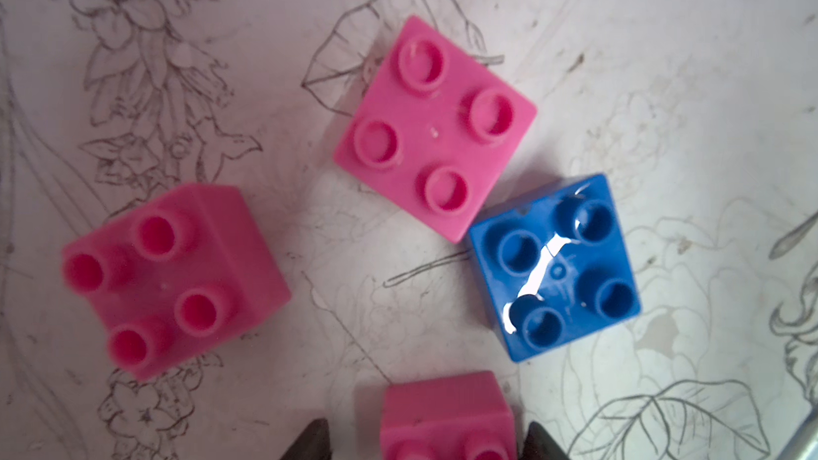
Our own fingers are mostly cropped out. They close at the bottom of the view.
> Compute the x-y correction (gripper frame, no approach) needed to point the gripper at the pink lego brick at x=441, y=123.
0.003 meters right; 0.079 meters up
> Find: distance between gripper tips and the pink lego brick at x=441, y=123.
~0.080 meters
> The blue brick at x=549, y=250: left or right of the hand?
right
